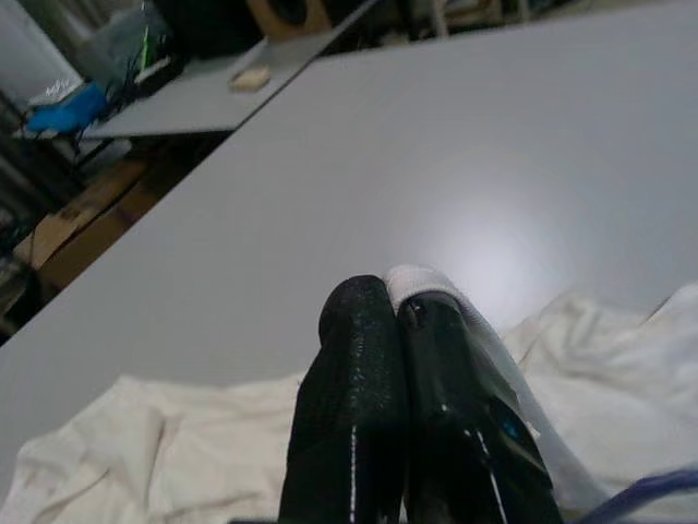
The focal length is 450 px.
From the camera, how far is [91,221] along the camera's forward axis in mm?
1154

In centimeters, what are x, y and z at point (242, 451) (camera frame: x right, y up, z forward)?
(-7.2, -12.3, 29.6)

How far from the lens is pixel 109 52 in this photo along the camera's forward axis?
1.172 meters

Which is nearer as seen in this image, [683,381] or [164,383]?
[683,381]

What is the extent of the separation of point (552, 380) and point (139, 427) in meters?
0.301

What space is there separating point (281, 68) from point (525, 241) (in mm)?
704

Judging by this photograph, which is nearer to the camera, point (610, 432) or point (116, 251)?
point (610, 432)

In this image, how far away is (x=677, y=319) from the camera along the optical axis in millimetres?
237

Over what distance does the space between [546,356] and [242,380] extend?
0.757 feet

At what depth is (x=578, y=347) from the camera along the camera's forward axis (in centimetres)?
24.7

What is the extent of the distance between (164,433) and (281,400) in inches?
3.87

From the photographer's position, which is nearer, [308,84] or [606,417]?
[606,417]

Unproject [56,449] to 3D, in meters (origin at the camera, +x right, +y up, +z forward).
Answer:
(-0.248, -0.153, 0.372)

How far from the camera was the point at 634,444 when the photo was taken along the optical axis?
0.214m

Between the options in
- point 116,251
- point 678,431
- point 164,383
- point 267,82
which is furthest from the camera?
point 267,82

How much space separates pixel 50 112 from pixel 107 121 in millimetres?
166

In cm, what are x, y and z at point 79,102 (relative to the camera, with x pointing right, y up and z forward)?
(-71.2, 43.5, 114.9)

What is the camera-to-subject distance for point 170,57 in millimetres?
1156

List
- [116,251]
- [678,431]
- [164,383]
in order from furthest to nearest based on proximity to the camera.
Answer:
[116,251], [164,383], [678,431]

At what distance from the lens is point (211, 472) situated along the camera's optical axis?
0.293 m

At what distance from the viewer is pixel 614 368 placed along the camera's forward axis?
0.764 ft

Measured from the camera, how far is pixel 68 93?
115.2 cm

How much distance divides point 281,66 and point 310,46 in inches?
2.84
